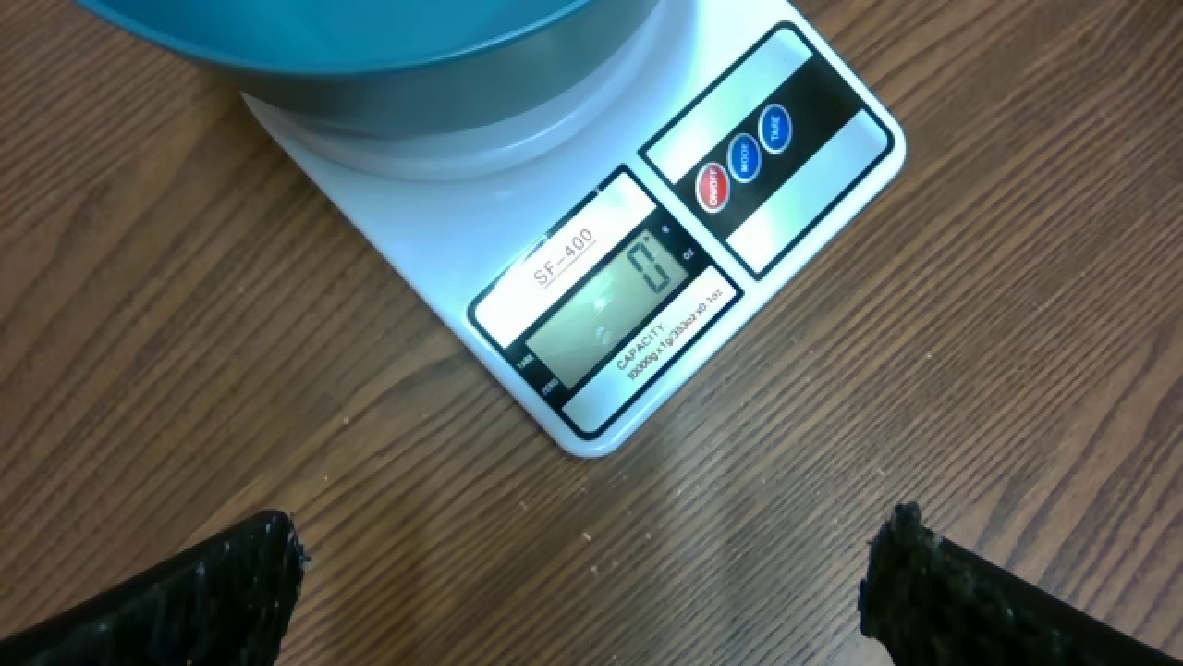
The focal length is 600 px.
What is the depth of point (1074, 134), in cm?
21.1
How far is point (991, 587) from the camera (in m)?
0.070
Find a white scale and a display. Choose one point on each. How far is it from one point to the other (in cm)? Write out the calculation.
White scale: pixel (597, 224), depth ≈ 18.4 cm
Display: pixel (642, 276), depth ≈ 18.4 cm
Gap in the image plane ≈ 2.1 cm
Depth gap = 18.4 - 18.4 = 0.0 cm
Distance = √(gap in the image plane² + depth gap²) = √(2.1² + 0.0²) = 2.1 cm
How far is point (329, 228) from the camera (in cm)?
20.5
